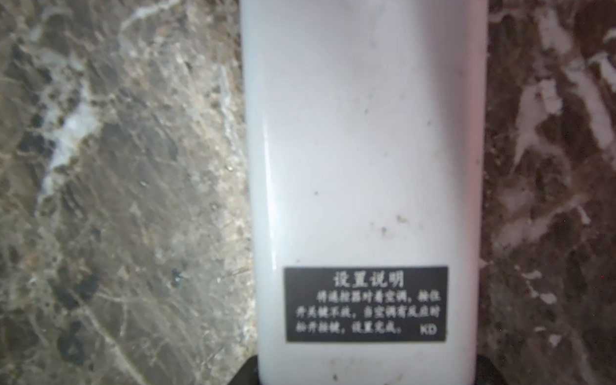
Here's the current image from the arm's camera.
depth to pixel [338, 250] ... 7.3 cm
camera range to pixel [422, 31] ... 6.5 cm
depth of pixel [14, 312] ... 11.3 cm
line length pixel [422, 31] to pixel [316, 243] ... 4.8 cm
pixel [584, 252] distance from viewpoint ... 8.1 cm
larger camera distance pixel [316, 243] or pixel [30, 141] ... Pixel [30, 141]
